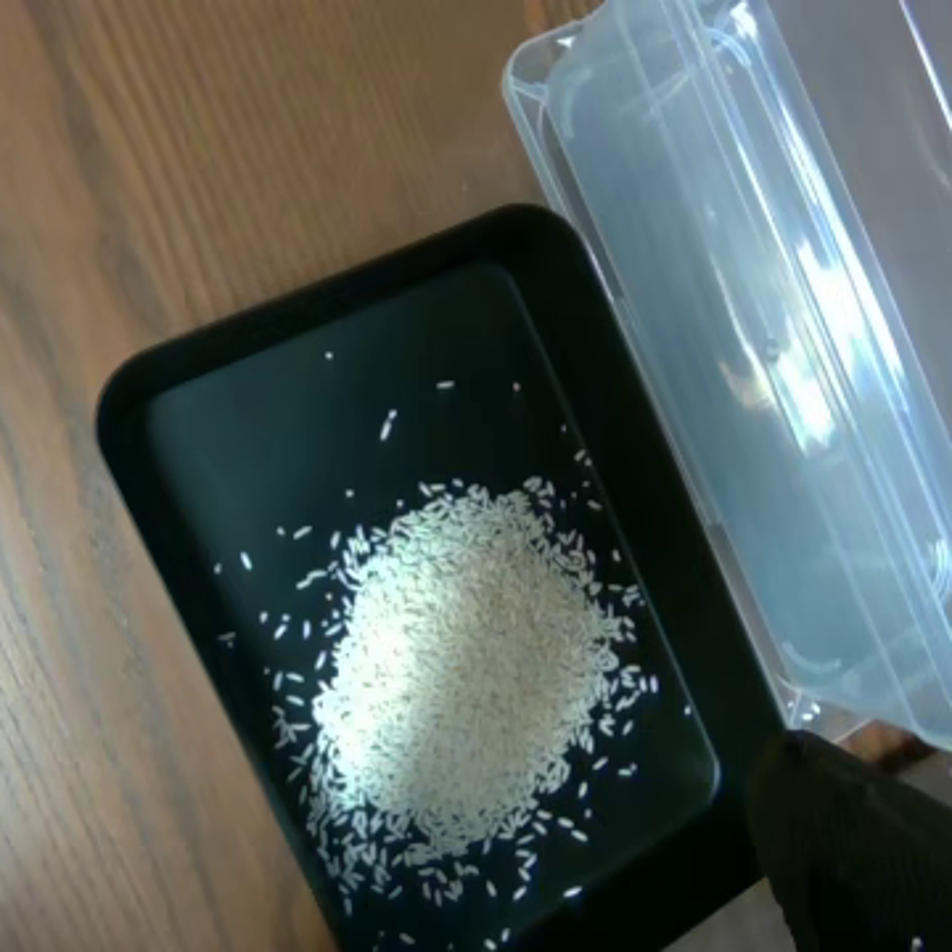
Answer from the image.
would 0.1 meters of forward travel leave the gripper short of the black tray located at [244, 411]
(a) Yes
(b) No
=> a
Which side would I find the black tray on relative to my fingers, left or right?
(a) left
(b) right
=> a
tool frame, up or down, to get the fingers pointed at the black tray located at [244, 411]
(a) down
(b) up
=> a
